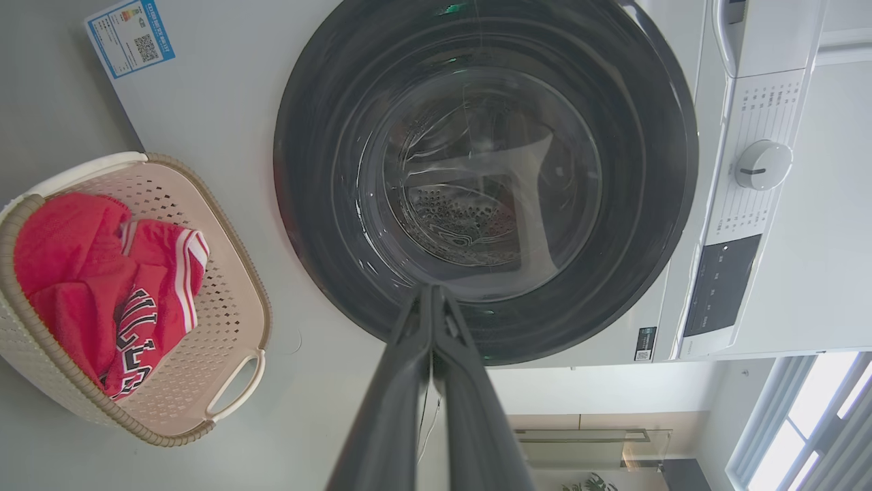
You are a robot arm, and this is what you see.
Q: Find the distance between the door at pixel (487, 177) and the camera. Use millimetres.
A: Approx. 425 millimetres.
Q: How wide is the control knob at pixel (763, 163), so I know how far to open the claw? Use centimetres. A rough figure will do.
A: Approx. 6 centimetres.
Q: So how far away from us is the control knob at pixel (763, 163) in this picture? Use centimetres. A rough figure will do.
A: Approx. 34 centimetres.
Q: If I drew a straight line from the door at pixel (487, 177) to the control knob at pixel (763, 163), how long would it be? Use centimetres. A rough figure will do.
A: Approx. 30 centimetres.
